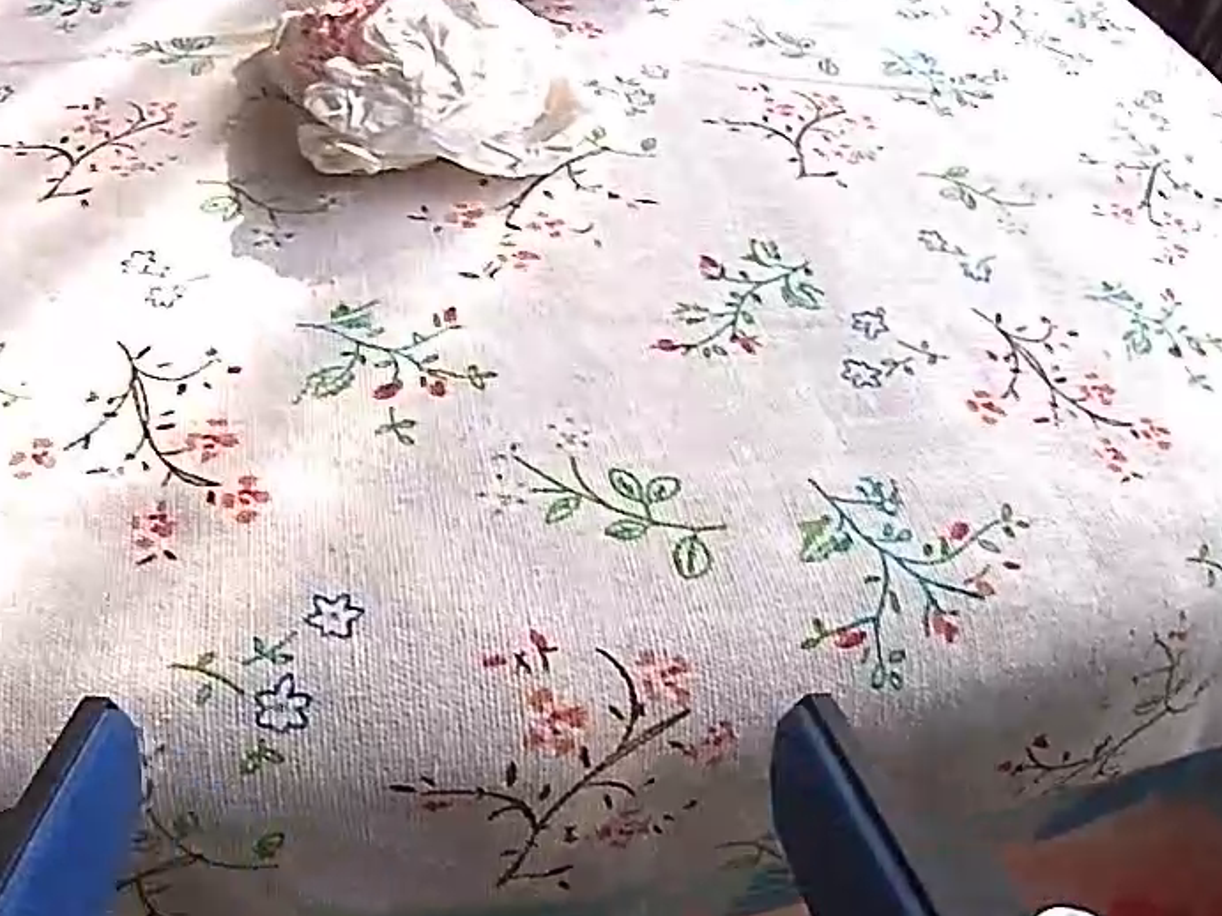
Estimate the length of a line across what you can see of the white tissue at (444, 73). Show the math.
Physical span ≈ 8.1 cm
Edge pixels: (265, 71), (566, 75)
Span in the image = √((566 − 265)² + (75 − 71)²) = 301 px
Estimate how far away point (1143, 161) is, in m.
0.300
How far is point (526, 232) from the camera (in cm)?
25.8
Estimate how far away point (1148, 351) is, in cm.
23.5
